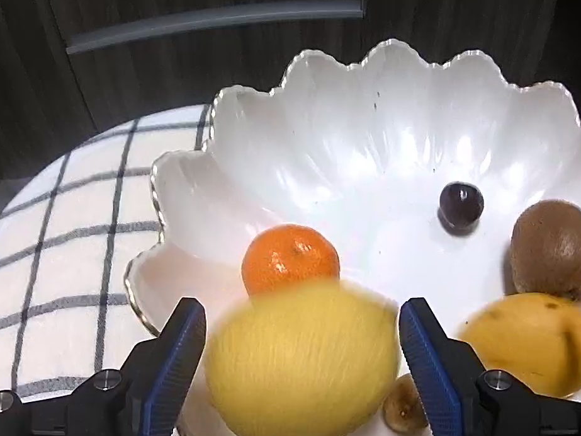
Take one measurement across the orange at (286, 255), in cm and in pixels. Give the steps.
Actual size ~ 4.4 cm
Edges: (241, 265), (333, 246)
Apparent size = sqrt((333 - 241)**2 + (265 - 246)**2) = 94 px
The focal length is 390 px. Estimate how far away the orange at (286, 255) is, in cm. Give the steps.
Distance from the camera = focal length * actual size / apparent size = 390 * 4.4 / 94 = 18.3 cm
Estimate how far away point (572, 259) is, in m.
0.154
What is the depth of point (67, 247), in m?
0.233
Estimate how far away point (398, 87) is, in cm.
26.0
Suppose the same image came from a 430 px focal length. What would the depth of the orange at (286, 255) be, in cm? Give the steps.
Distance from the camera = focal length * actual size / apparent size = 430 * 4.4 / 94 = 20.1 cm
